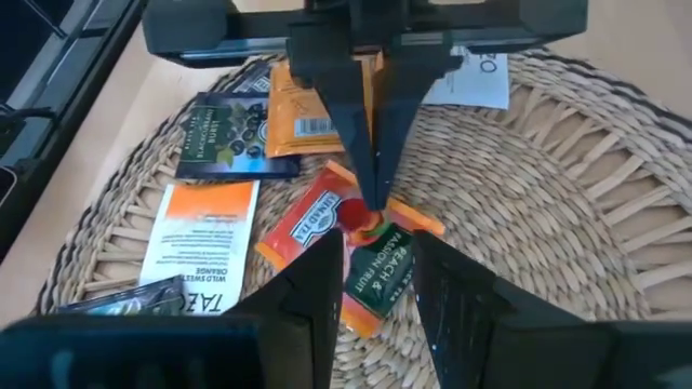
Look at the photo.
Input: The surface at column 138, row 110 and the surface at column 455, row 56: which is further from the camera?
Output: the surface at column 138, row 110
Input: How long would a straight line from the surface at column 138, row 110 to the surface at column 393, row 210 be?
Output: 8.7 inches
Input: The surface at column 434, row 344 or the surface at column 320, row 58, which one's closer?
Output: the surface at column 434, row 344
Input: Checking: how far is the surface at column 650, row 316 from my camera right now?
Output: 5.6 inches
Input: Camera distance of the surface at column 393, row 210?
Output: 7.3 inches
